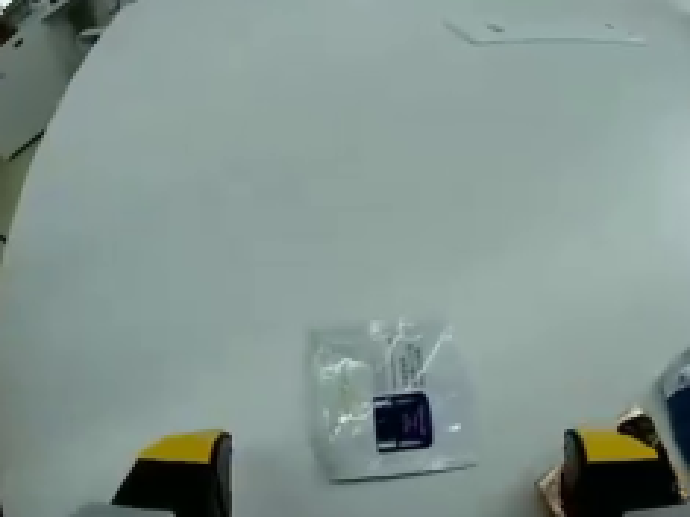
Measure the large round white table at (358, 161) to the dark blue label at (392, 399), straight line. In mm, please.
I get 130 millimeters.
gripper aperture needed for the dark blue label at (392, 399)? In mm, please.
Close to 23 millimeters.
